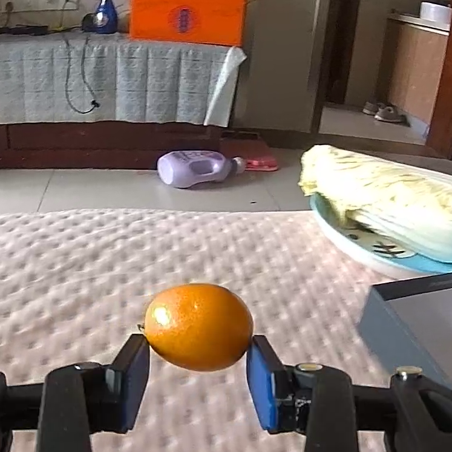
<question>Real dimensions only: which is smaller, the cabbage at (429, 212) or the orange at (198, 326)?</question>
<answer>the orange</answer>
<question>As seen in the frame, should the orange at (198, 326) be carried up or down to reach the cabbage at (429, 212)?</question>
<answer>up</answer>
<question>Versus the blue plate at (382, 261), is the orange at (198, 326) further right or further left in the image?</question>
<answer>left</answer>
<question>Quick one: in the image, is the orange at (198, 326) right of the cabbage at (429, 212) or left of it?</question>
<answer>left</answer>
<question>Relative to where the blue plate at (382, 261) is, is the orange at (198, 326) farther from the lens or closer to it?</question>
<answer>closer</answer>
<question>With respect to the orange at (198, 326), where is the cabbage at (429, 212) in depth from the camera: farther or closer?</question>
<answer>farther</answer>
